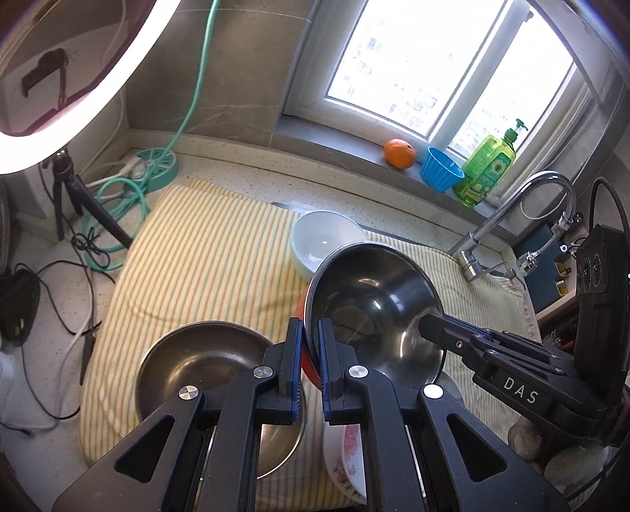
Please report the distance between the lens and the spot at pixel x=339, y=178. 498mm
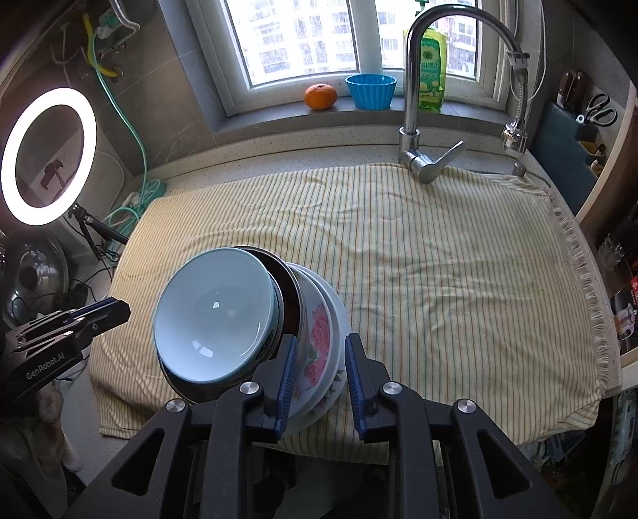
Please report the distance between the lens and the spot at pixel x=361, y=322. 274mm
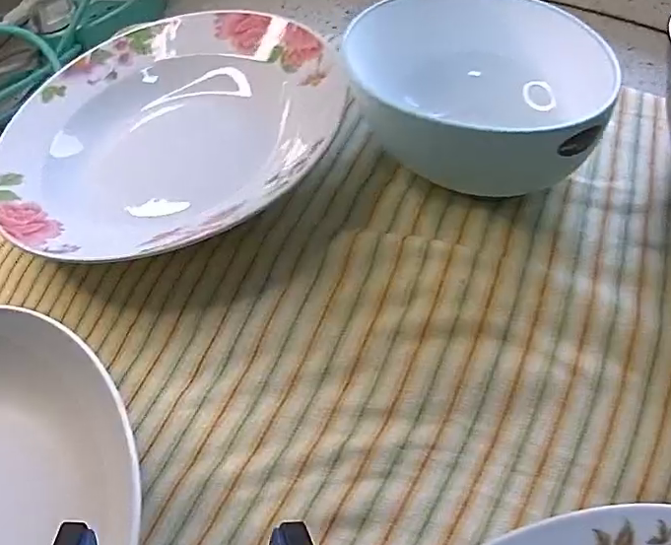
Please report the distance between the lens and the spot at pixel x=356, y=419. 204mm
